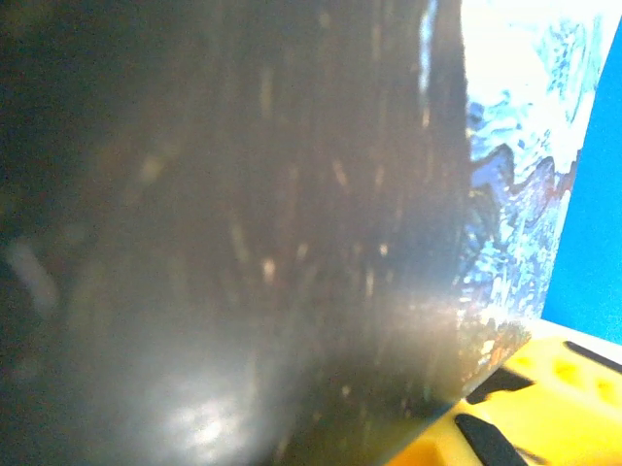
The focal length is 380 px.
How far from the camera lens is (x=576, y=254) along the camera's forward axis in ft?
1.67

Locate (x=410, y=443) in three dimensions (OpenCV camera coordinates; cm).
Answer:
(1.6, 3.3, 6.0)

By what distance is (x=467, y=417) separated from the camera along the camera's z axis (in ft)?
0.20

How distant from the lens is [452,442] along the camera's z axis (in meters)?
0.06

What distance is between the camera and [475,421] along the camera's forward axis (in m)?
0.06

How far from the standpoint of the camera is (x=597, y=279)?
49.9cm

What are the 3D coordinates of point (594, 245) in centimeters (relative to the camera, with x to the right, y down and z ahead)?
(37.1, 1.7, 49.6)

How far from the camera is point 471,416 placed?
6.2cm

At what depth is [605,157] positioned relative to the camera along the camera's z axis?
0.48 meters

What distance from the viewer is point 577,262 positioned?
0.51 metres

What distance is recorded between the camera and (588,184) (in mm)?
490
